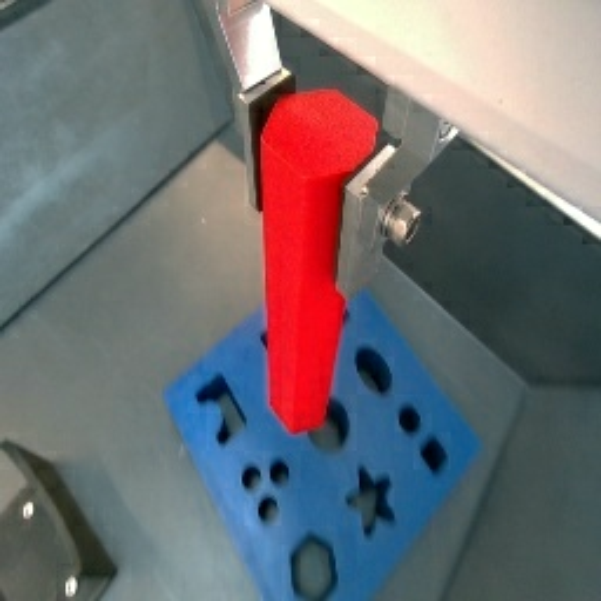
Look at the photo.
For the log: distance between the point at (106, 170) and the point at (78, 76) (centimetres)? A rough figure will do.
=> about 9cm
Is the point at (491, 264) nearer to the point the photo was taken from than the point at (52, 503)? Answer yes or no.
=> no
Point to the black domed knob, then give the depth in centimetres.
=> not in this picture
Find the blue board. Give the pixel, then the depth in centimetres.
=> (329, 470), 35cm
